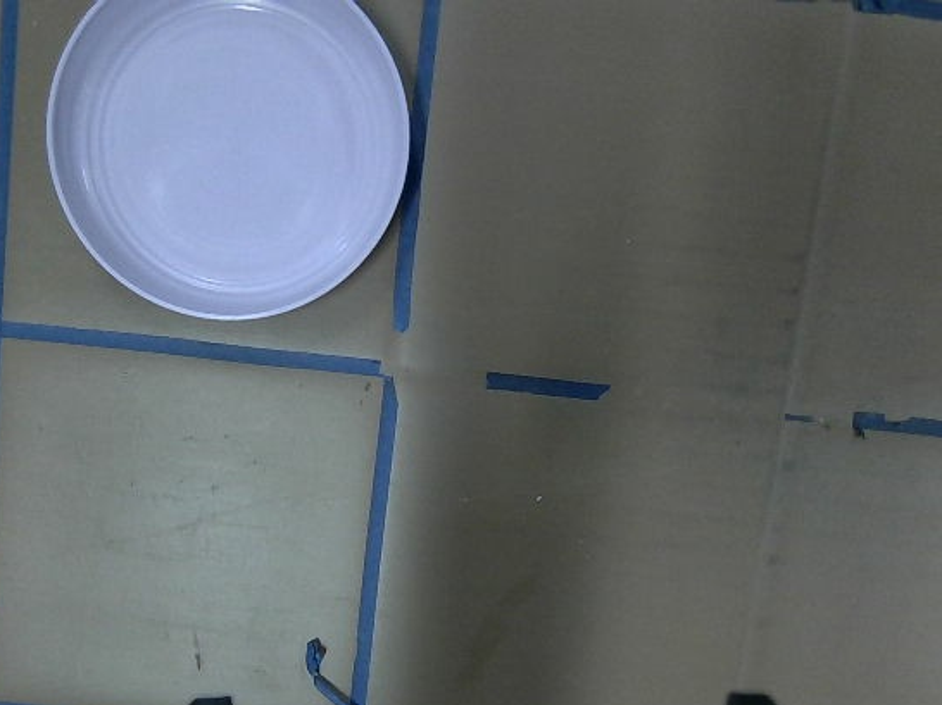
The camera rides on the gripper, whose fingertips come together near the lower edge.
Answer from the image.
<question>if the hand moves 50 cm straight ahead, does it still fall short of the plate near column 228, row 138
A. Yes B. No</question>
<answer>B.</answer>
<question>To line the hand up with the plate near column 228, row 138, how far left or right, and how far up or down?
A. left by 12 cm and down by 18 cm B. right by 12 cm and up by 18 cm C. right by 12 cm and down by 18 cm D. left by 12 cm and up by 18 cm</question>
<answer>D.</answer>
